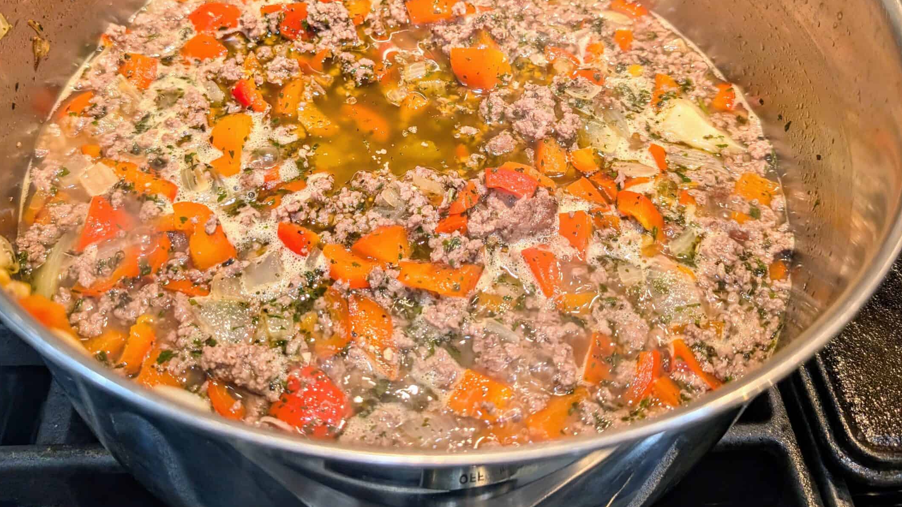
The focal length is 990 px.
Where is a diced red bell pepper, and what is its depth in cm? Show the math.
Pixel: (313, 404)
Edges: (285, 389), (345, 420)
Apparent span = √((345 - 285)² + (420 - 389)²) = 68 px
Physical span ≈ 1.9 cm
Distance from the camera = focal length · physical span / apparent span = 990 · 1.9 / 68 = 27.7 cm
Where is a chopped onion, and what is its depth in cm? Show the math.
Pixel: (692, 128)
Edges: (660, 112), (737, 150)
Apparent span = √((737 - 660)² + (150 - 112)²) = 86 px
Physical span ≈ 3.0 cm
Distance from the camera = focal length · physical span / apparent span = 990 · 3.0 / 86 = 34.5 cm
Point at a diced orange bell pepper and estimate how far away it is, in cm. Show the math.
Pixel: (374, 333)
Edges: (356, 294), (395, 378)
Apparent span = √((395 - 356)² + (378 - 294)²) = 93 px
Physical span ≈ 2.7 cm
Distance from the camera = focal length · physical span / apparent span = 990 · 2.7 / 93 = 28.7 cm
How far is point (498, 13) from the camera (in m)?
0.376
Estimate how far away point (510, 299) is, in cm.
29.5
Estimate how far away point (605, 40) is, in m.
0.375
